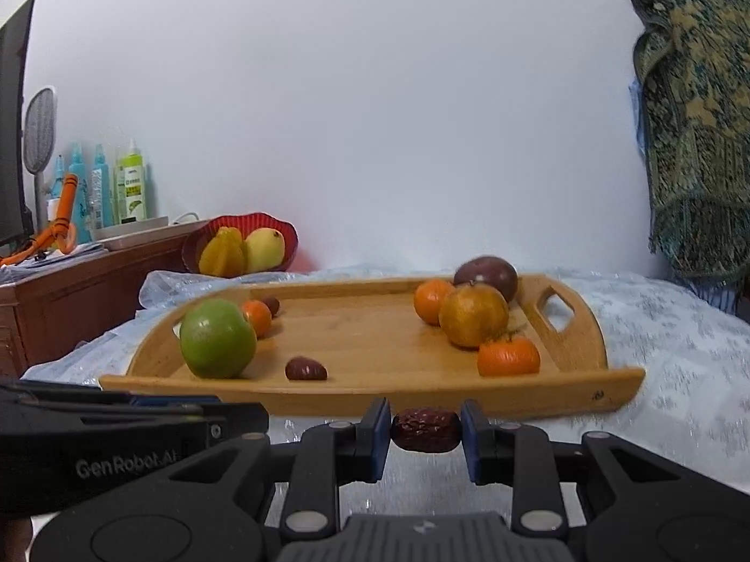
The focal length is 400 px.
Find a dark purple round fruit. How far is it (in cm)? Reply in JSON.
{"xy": [491, 271], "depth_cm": 37.1}
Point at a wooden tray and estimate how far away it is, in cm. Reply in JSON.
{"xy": [363, 329], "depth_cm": 34.9}
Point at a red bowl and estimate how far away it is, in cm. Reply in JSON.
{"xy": [201, 234], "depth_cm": 66.0}
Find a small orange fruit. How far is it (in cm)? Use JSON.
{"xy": [429, 297], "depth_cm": 34.0}
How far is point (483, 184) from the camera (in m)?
0.730
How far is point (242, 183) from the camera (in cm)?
75.9
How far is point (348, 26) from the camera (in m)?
0.649
